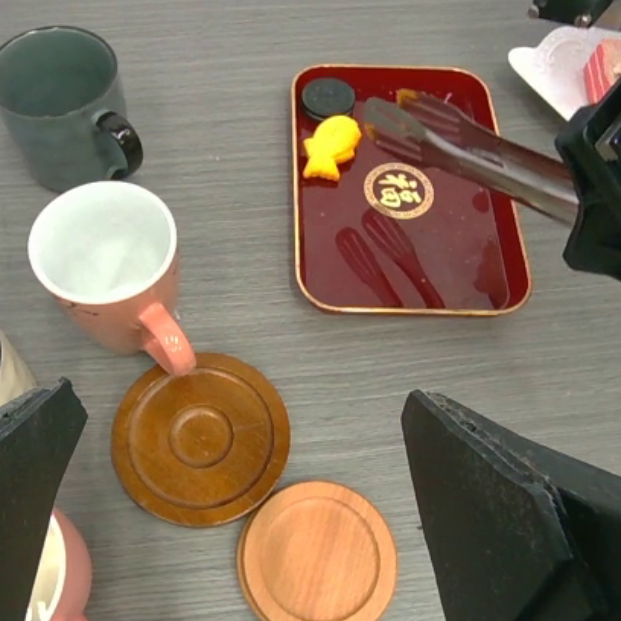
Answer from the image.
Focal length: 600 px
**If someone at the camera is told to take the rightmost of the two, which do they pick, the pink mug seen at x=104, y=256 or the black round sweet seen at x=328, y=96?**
The black round sweet

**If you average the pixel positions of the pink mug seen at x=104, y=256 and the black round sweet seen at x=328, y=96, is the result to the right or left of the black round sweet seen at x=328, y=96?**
Left

